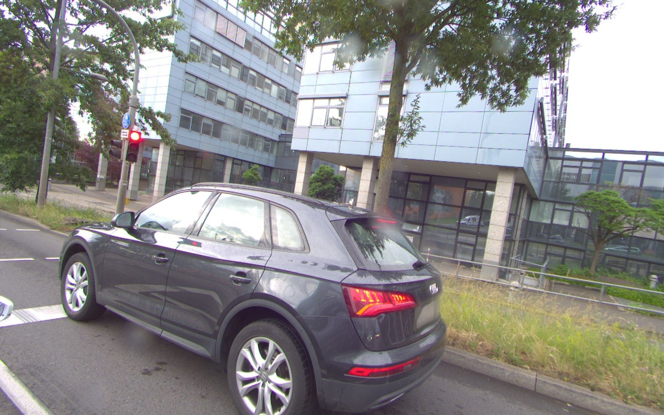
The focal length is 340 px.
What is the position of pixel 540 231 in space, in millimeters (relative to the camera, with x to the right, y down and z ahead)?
(16966, 1129, 27947)

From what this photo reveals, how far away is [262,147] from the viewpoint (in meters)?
42.3

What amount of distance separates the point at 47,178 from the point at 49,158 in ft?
2.36

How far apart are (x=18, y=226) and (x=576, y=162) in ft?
109

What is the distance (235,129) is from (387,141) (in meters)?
35.3

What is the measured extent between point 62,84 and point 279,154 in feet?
113

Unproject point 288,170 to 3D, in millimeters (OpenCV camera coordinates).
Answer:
(-5706, -5622, 43214)

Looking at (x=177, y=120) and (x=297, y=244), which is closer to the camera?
(x=297, y=244)

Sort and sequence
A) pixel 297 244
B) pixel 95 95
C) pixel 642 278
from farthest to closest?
pixel 642 278 → pixel 95 95 → pixel 297 244

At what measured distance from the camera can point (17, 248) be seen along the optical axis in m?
7.06

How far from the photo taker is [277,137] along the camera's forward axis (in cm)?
4407

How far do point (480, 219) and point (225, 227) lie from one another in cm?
2159

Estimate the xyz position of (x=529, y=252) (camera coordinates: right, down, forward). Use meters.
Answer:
(16.29, 2.87, 28.41)

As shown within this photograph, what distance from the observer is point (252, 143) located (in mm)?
43421

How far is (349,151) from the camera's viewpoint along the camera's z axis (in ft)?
67.0

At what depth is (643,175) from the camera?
24.6 meters

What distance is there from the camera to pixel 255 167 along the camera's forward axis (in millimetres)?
36333

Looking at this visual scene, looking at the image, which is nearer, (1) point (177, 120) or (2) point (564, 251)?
(2) point (564, 251)

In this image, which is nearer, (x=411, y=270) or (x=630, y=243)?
(x=411, y=270)

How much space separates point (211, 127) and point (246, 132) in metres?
5.50

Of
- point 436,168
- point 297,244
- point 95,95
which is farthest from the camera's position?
point 436,168

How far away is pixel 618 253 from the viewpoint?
25.2 m

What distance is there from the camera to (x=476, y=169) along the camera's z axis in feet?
60.0
